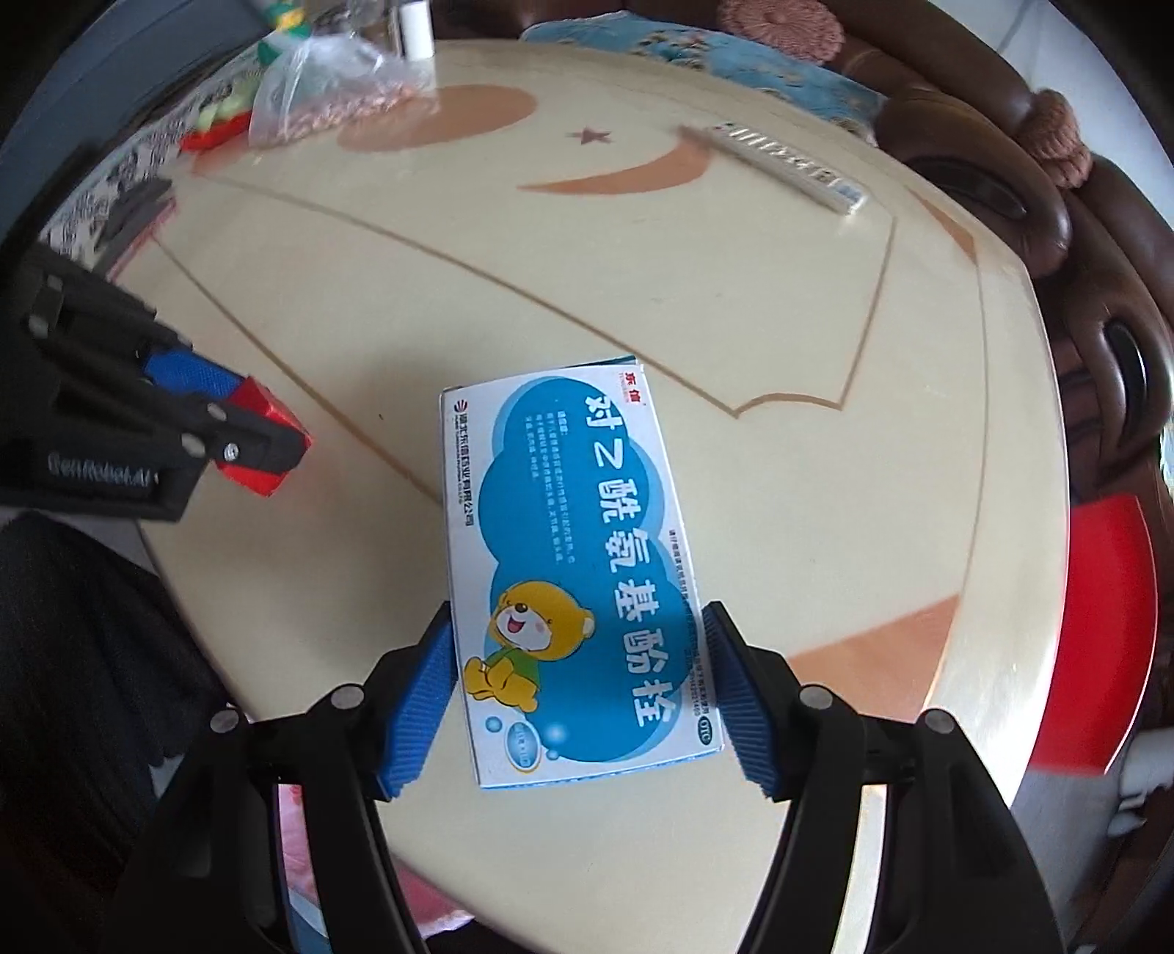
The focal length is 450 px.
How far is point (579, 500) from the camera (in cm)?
11.0
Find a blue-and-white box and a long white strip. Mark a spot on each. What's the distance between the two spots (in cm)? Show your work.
Blue-and-white box: pixel (577, 558), depth ≈ 10.5 cm
Long white strip: pixel (778, 166), depth ≈ 26.1 cm
Difference in the image plane ≈ 31.6 cm
Depth difference = 26.1 − 10.5 = 15.6 cm
Straight-line distance = √(difference in the image plane² + depth difference²) = √(31.6² + 15.6²) = 35.2 cm
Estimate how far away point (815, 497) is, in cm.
16.7
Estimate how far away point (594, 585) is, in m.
0.103
